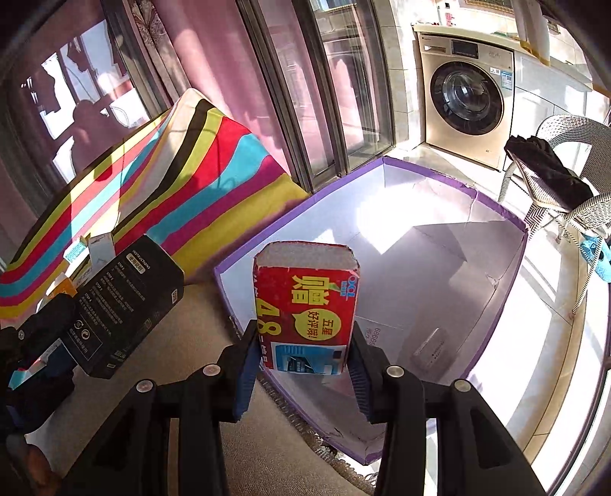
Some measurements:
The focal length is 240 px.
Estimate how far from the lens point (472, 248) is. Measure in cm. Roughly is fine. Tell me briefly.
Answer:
The camera is separated from point (472, 248) by 27 cm.
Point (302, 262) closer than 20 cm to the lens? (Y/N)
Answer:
Y
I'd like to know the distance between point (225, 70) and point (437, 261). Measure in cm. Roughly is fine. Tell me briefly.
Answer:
The Euclidean distance from point (225, 70) to point (437, 261) measures 100 cm.
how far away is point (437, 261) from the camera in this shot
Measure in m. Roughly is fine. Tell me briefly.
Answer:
From where the picture was taken, point (437, 261) is about 0.30 m away.
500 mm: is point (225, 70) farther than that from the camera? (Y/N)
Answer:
Y
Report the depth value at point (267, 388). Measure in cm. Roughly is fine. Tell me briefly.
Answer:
Relative to the camera, point (267, 388) sits at a depth of 15 cm.
